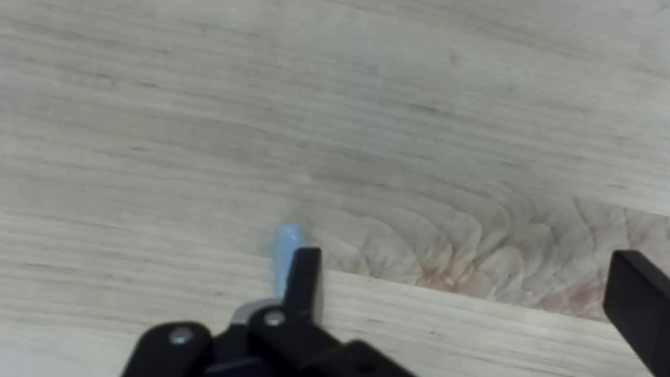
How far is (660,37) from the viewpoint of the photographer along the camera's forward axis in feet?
0.52

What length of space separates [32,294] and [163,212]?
0.189 feet

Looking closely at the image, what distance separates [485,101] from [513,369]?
9.8 centimetres

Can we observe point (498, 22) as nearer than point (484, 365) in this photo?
Yes

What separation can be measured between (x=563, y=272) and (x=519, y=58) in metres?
0.07

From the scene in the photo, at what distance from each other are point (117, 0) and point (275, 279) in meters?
0.10

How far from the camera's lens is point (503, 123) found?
0.17m

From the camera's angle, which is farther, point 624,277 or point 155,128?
point 155,128

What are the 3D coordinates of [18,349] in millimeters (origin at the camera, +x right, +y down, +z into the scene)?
(-114, 59, 196)

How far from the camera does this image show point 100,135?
0.17 m

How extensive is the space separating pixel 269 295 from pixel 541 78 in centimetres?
11.5

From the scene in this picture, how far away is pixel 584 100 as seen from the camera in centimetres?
16.3

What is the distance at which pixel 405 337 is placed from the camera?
0.19 m

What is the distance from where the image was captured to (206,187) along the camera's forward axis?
0.579ft

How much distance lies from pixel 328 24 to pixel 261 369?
0.335ft

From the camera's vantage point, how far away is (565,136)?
16.6 centimetres

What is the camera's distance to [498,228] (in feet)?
0.57

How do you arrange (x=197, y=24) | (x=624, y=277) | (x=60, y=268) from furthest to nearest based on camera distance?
(x=60, y=268) → (x=197, y=24) → (x=624, y=277)

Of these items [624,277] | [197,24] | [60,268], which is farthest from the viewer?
[60,268]

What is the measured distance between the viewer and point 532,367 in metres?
0.19

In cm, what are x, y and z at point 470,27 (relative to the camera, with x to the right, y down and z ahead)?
(4.1, -4.9, 16.0)

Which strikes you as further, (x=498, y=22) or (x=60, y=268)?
(x=60, y=268)

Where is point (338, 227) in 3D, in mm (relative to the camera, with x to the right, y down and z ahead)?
(1, 13, 178)
